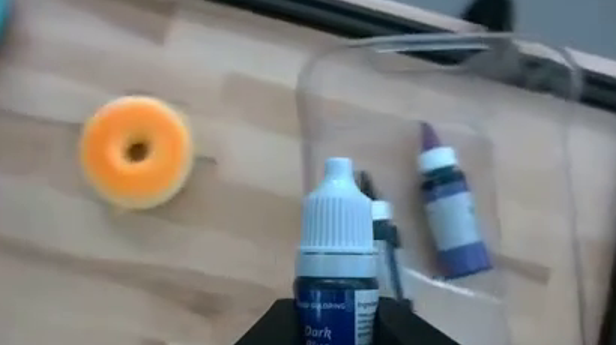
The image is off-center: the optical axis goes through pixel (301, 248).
camera frame is x right, y down, z forward. where is the orange donut, in cm? [-12.0, -6.9, 36.3]
